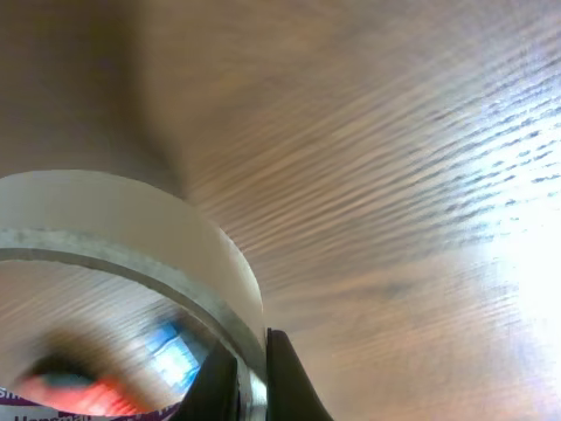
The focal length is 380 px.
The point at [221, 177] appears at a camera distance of 12.2 centimeters.
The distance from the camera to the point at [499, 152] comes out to 11.3 centimeters.
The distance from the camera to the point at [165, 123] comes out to 11.3 centimeters.
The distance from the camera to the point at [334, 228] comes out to 12.9 centimeters.
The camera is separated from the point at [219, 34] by 10.0 centimeters.
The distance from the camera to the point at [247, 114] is 11.0 centimeters.
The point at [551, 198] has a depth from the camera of 11.9 centimeters.
